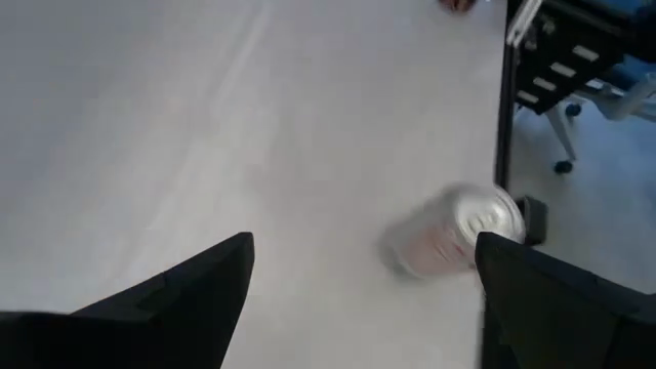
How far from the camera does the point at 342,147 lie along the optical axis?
1.218ft

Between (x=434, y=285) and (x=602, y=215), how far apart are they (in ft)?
5.76

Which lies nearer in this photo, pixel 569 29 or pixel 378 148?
pixel 378 148

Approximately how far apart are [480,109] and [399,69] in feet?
0.40

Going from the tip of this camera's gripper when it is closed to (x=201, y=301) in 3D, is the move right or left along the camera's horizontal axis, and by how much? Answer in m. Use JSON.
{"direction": "left", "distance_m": 0.039}

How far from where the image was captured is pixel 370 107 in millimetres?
400

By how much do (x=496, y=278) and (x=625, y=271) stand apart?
1.97m

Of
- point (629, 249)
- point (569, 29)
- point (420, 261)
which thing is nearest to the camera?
point (420, 261)

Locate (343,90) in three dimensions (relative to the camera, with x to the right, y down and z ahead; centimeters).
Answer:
(1.6, -11.7, 40.0)

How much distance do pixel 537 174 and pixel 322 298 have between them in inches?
64.76

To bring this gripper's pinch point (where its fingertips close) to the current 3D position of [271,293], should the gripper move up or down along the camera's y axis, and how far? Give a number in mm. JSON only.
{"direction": "down", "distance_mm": 76}

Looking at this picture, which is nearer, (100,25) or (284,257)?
(284,257)

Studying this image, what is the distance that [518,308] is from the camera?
0.276ft

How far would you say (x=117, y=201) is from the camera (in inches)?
11.62

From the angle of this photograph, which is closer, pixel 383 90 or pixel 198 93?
pixel 198 93

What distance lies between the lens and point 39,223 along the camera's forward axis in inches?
10.80

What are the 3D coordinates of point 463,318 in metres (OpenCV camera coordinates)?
(0.134, 0.132, 0.333)

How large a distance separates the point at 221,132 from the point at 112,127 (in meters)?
0.10

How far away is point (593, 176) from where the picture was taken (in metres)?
1.69

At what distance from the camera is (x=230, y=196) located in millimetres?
321

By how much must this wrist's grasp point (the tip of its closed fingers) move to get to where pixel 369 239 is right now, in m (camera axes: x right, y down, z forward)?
(0.029, 0.033, 0.230)

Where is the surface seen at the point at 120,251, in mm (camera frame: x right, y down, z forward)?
(-180, 54, 282)

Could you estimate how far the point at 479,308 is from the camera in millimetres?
341

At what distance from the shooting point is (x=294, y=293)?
303mm

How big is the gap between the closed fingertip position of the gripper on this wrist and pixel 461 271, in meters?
0.17

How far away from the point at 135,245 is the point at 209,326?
0.25m

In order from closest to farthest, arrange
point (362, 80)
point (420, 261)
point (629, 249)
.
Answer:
point (420, 261) < point (362, 80) < point (629, 249)
